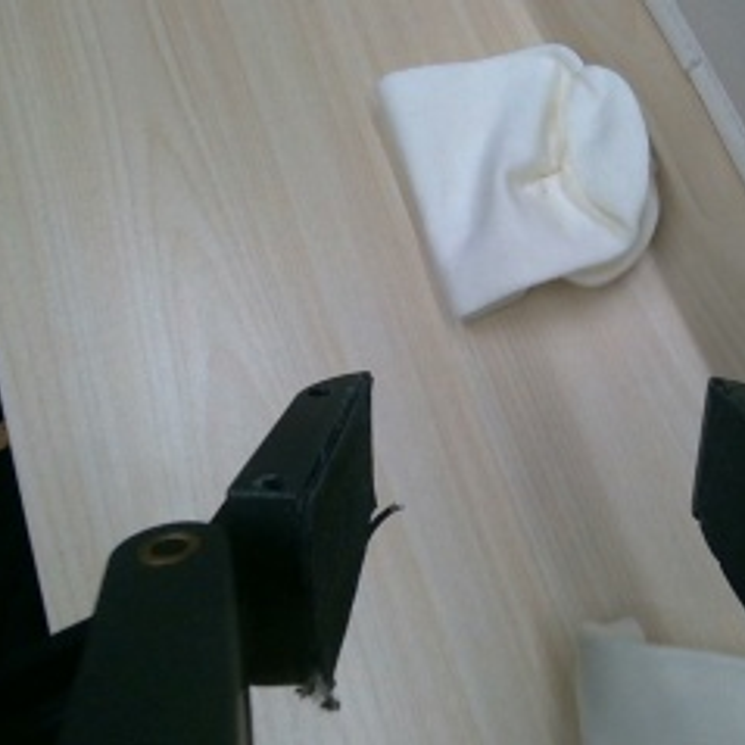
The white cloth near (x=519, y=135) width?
roughly 7.3 centimetres
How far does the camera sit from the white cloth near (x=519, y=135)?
roughly 21.4 centimetres
